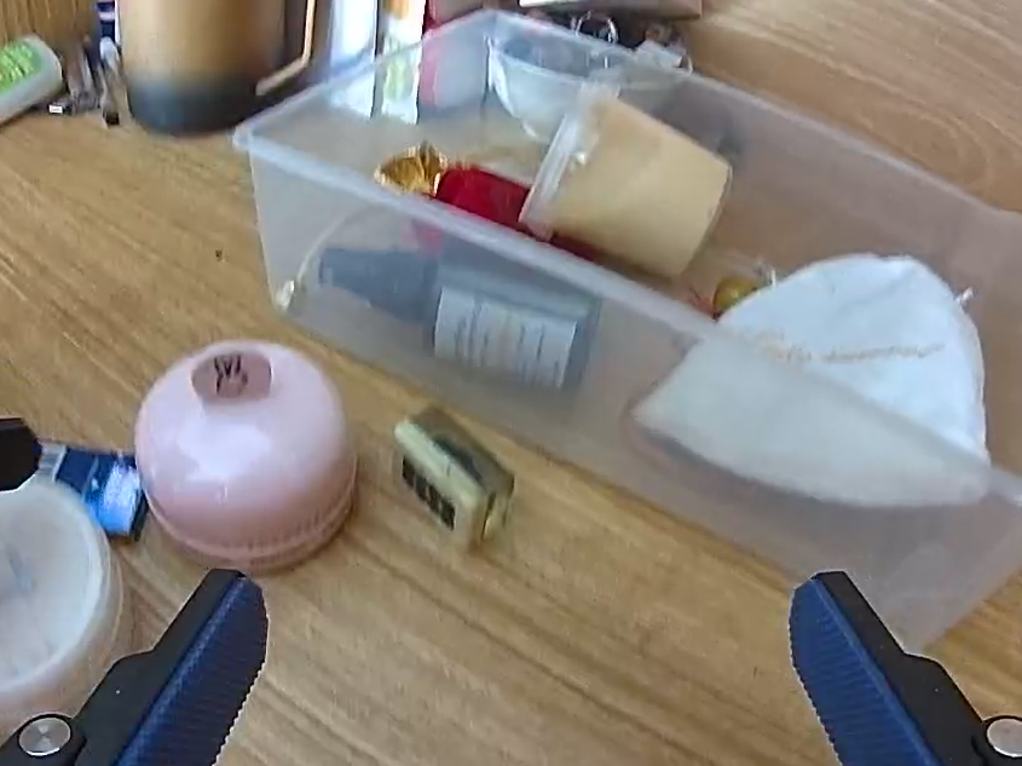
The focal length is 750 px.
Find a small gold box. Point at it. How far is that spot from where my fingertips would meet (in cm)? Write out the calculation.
Where the fingertips would meet: at (530, 594), depth ≈ 12.9 cm
Small gold box: at (452, 481), depth ≈ 19.5 cm
Forward = object depth − fingertip depth = 19.5 − 12.9 = 6.6 cm
Right of the fingertips ≈ -2.0 cm
Down from the fingertips ≈ -1.2 cm
Straight-line distance = √(forward² + right² + down²) = √(6.6² + (-2.0)² + (-1.2)²) = 7.0 cm
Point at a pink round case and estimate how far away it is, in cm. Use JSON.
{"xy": [247, 444], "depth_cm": 17.3}
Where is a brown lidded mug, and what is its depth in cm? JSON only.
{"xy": [205, 9], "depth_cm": 28.9}
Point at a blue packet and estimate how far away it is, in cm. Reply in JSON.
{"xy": [102, 481], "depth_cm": 19.2}
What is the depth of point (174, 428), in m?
0.173
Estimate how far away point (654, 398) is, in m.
0.194
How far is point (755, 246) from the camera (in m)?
0.315
